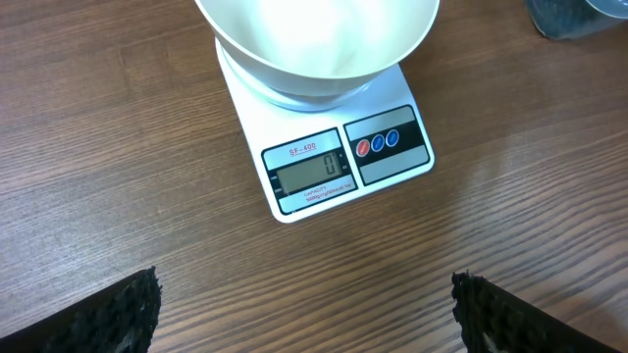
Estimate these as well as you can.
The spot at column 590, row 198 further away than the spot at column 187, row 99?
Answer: yep
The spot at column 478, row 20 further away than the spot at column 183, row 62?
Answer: yep
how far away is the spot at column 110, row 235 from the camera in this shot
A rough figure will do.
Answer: around 25 cm
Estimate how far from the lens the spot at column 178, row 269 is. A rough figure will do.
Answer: around 25 cm
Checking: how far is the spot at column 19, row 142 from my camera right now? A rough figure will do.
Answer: around 25 cm
